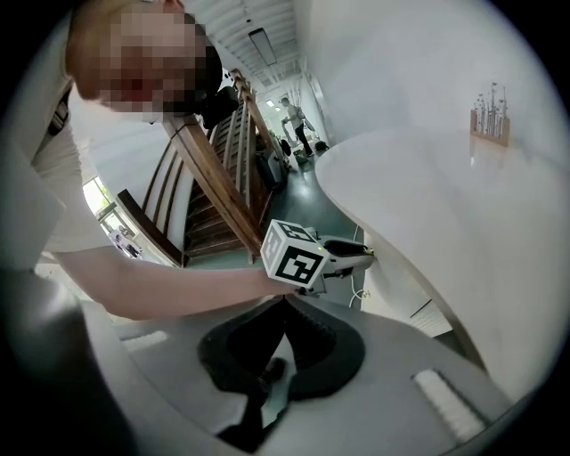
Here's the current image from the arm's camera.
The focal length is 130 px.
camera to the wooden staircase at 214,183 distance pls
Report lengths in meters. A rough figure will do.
0.8m
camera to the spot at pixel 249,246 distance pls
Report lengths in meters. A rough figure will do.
1.2m
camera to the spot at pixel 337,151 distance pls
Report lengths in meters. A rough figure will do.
0.3m
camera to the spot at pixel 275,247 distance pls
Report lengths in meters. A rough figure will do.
0.2m
